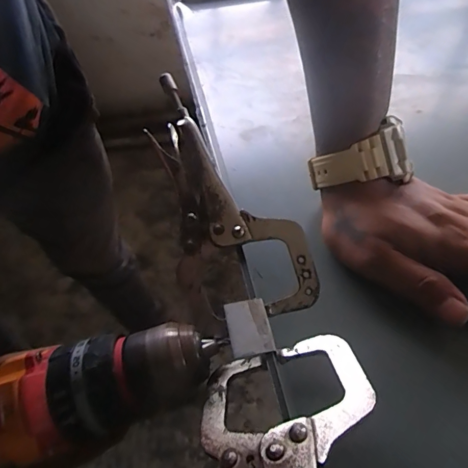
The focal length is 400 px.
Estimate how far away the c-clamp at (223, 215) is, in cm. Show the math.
Opposite edges: (144, 130), (298, 310)
Real size ≈ 16.2 cm
Apparent size = √((298 − 144)² + (310 − 130)²) = 237 px
Depth = focal length × real size ÷ apparent size = 400 × 16.2 ÷ 237 = 27.3 cm
